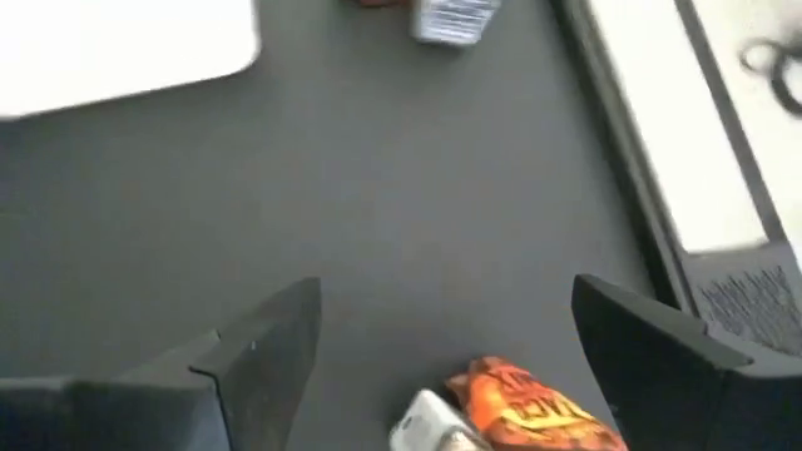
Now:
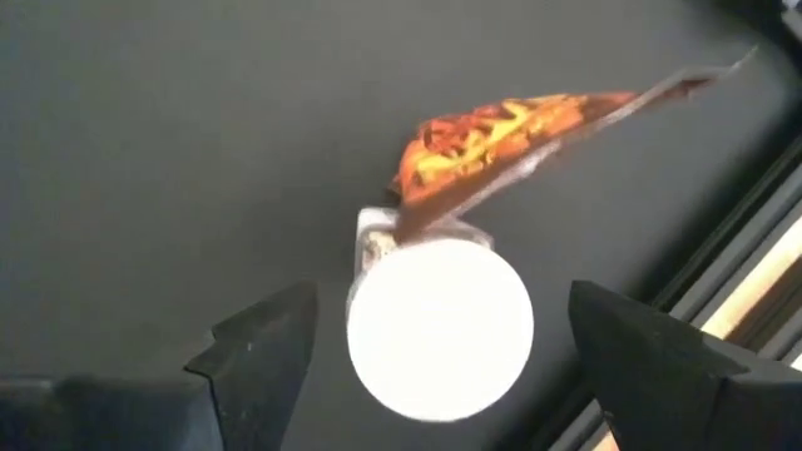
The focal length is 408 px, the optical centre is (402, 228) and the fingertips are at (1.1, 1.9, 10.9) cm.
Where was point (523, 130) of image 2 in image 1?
[567, 431]
